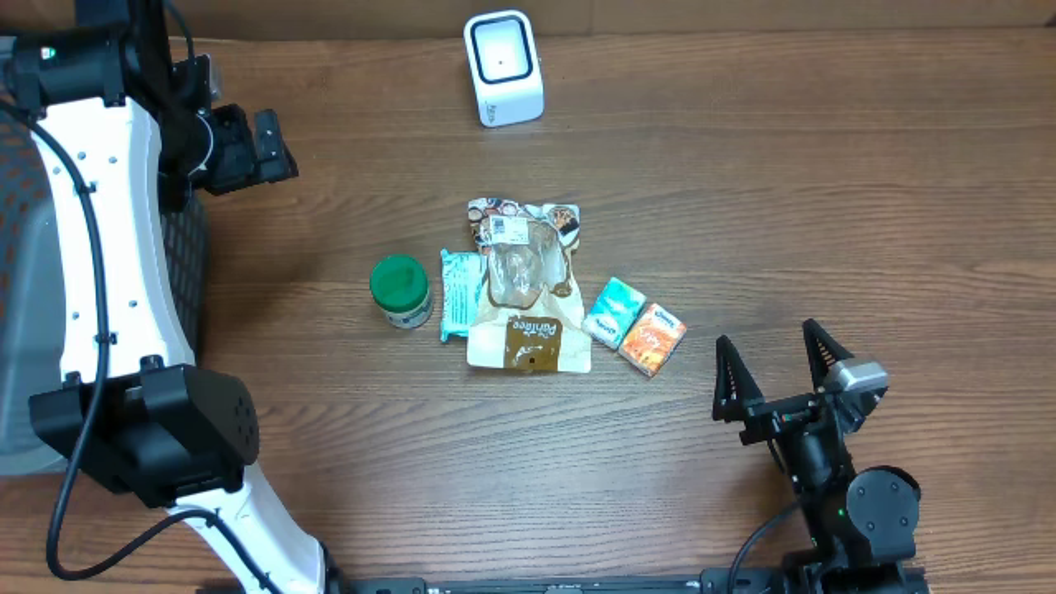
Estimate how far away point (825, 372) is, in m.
0.75
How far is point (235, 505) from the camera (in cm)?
54.3
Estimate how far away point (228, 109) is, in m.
0.66
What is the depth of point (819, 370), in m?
0.75
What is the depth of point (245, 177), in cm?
65.9
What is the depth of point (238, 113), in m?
0.66
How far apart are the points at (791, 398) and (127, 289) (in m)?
0.54
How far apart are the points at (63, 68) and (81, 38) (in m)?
0.02
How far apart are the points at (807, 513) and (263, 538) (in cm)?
46.4
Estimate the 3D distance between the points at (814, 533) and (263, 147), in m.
0.60
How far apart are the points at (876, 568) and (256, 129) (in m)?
0.67
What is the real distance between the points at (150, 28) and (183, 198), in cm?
20.5
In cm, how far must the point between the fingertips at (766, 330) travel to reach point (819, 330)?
5.1
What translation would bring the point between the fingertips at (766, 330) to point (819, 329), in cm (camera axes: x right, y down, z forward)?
5.1, -0.2, -0.3
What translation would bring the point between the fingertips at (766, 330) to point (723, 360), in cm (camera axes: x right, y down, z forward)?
-4.6, 2.8, -1.6
